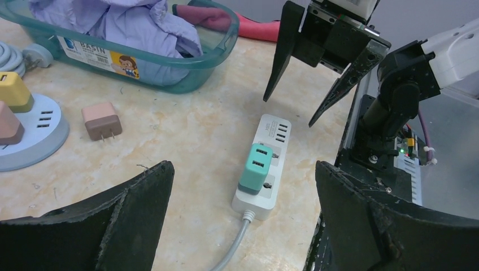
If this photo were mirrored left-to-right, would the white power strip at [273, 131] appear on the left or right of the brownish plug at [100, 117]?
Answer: Left
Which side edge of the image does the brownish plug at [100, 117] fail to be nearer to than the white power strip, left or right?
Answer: Right
